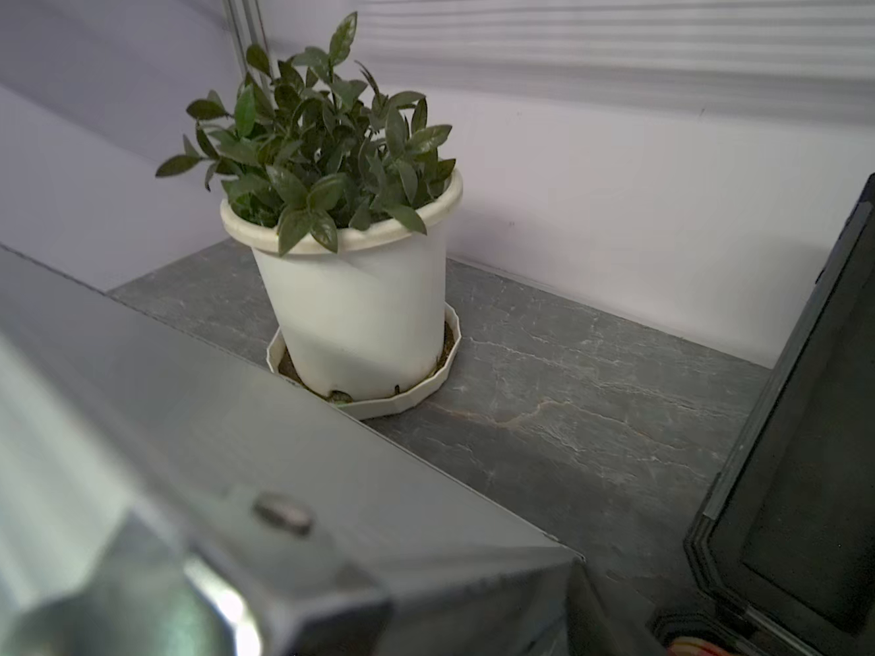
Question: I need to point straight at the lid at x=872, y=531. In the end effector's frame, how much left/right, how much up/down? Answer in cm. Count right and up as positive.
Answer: 16.8, -4.6

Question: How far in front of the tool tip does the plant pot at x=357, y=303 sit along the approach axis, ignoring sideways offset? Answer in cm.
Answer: 19.0

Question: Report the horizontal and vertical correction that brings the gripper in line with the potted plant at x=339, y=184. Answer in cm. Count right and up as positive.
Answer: -4.6, 5.3

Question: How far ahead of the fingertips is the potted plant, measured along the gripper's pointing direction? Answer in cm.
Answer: 18.2

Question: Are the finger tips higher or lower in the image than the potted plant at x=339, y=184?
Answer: lower

